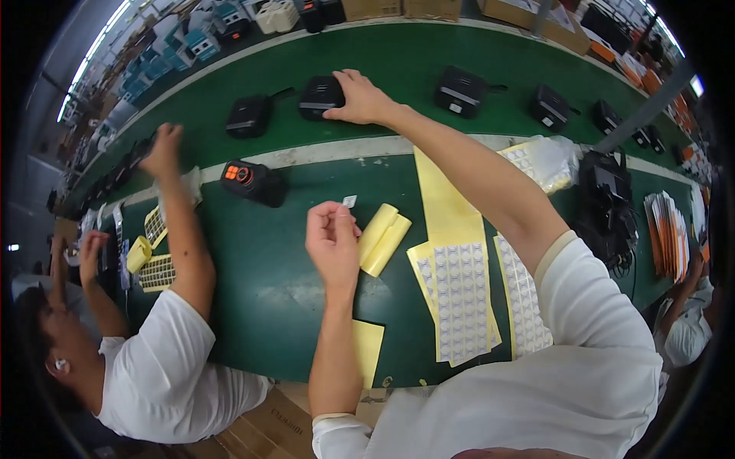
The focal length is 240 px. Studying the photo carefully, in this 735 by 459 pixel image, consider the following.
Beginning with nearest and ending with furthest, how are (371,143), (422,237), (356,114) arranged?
1. (356,114)
2. (422,237)
3. (371,143)

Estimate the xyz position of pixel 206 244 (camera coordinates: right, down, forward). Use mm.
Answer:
(-319, 32, 391)

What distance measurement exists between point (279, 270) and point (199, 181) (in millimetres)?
293

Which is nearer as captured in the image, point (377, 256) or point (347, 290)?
point (347, 290)

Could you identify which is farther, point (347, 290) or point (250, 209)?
point (250, 209)

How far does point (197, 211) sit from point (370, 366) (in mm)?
459

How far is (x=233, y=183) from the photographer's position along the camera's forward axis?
12.78 inches

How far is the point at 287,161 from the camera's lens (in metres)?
0.410

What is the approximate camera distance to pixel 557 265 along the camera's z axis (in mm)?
160

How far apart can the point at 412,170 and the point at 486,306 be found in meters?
0.254

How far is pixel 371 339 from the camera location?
1.090 feet

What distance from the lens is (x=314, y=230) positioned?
0.287 metres

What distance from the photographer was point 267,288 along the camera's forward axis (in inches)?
14.46

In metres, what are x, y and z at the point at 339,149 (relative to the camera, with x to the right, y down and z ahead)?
(-0.049, -0.140, 0.403)

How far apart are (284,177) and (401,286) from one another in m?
0.280

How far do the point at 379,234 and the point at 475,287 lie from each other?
0.173m

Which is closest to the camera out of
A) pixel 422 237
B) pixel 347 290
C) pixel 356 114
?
pixel 347 290

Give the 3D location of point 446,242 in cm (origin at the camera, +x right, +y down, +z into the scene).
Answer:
(12.3, 2.2, 34.9)

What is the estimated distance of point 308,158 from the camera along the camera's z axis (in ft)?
1.330

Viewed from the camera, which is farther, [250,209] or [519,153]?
[250,209]

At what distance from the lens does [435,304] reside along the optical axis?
1.110 feet

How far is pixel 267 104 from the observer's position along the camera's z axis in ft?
1.410

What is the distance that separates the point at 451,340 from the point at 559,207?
388 mm
